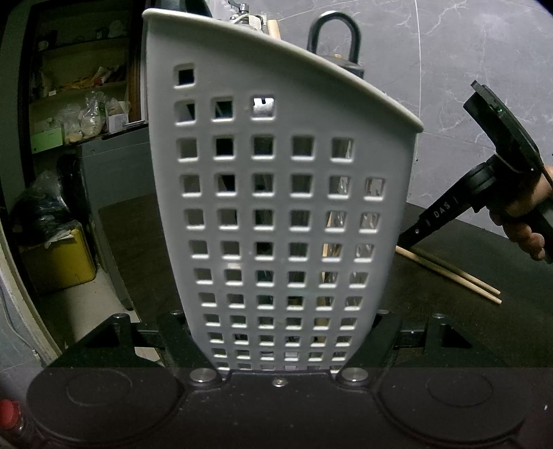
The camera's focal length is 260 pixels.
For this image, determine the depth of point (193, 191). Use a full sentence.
Point (193, 191) has a depth from the camera of 2.5 in.
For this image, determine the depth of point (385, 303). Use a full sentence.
Point (385, 303) has a depth from the camera of 7.7 in.
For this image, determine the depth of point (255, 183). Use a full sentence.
Point (255, 183) has a depth from the camera of 2.5 in.
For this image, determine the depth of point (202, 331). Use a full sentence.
Point (202, 331) has a depth from the camera of 3.2 in.
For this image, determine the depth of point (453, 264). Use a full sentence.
Point (453, 264) has a depth from the camera of 10.0 in.
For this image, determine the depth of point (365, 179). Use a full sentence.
Point (365, 179) has a depth from the camera of 2.4 in.
